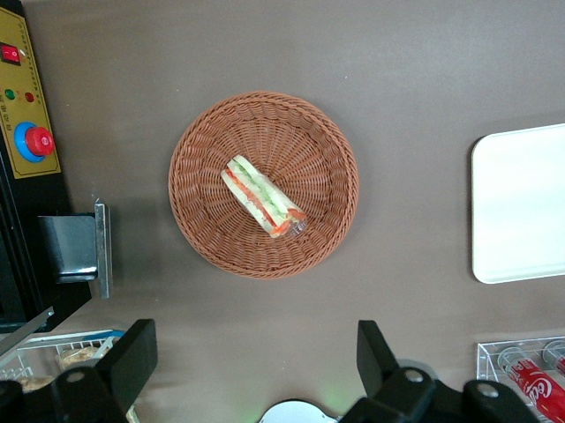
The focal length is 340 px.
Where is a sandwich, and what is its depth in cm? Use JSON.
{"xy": [262, 195], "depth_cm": 48.7}
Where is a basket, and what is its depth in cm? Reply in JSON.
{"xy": [203, 159], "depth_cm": 55.7}
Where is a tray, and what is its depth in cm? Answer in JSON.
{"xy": [520, 202], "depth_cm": 57.6}
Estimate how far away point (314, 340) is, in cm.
66.1
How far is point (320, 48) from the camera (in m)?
0.521
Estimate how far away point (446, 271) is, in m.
0.615
